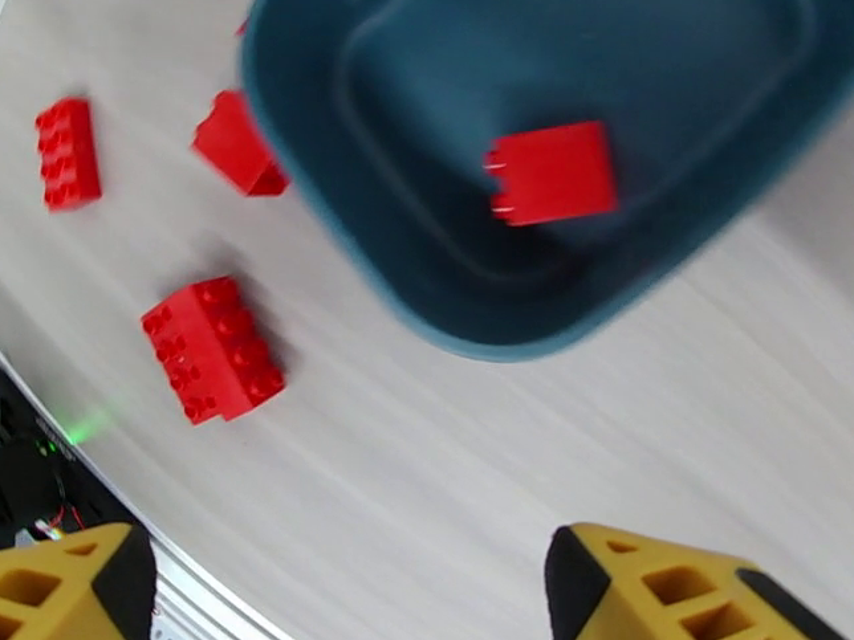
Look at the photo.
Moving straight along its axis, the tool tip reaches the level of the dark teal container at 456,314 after 11 cm.
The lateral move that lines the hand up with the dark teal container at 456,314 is 3 cm right.
